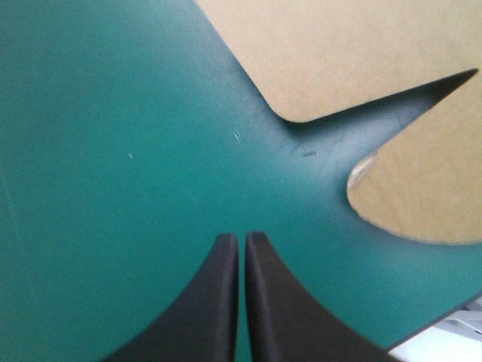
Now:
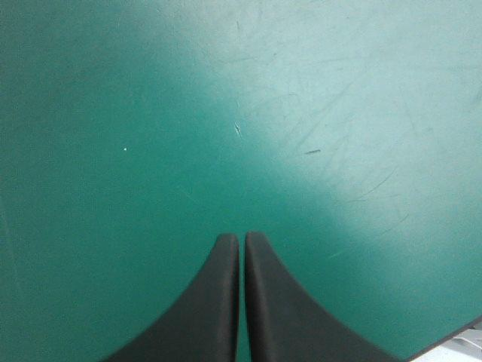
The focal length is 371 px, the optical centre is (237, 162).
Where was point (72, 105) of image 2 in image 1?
[78, 115]
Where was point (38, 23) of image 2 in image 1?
[44, 37]
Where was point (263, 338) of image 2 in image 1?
on the gripper
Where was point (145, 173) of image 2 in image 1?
[150, 177]
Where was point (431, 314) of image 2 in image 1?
[422, 301]
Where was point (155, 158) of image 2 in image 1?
[159, 163]
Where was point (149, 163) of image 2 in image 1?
[154, 168]
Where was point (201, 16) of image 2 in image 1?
[200, 30]
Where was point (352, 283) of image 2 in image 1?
[348, 275]
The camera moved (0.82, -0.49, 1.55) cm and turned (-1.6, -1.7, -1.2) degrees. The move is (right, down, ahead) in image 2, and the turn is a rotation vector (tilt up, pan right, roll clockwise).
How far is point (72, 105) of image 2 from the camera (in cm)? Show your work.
Same point in image 1: (78, 115)
Lens distortion: small
Without the rotation = (78, 115) rotated by (1.6, 1.7, 1.2) degrees = (91, 102)
Disparity in x = 91 - 72 = 19 px
Pixels from centre = 91 - 237 = -146 px
Depth = (focal length * move right - pixels from centre * move ahead) / disparity = (371 * 0.82 - (-146) * 1.55) / 19 = (304.22 - (-226.3)) / 19 = 530.52 / 19 = 27.9 cm
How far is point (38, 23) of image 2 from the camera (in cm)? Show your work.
Same point in image 1: (44, 37)
Lens distortion: small
Without the rotation = (44, 37) rotated by (1.6, 1.7, 1.2) degrees = (59, 23)
Disparity in x = 59 - 38 = 21 px
Pixels from centre = 59 - 237 = -178 px
Depth = (focal length * move right - pixels from centre * move ahead) / disparity = (371 * 0.82 - (-178) * 1.55) / 21 = (304.22 - (-275.9)) / 21 = 580.12 / 21 = 27.6 cm
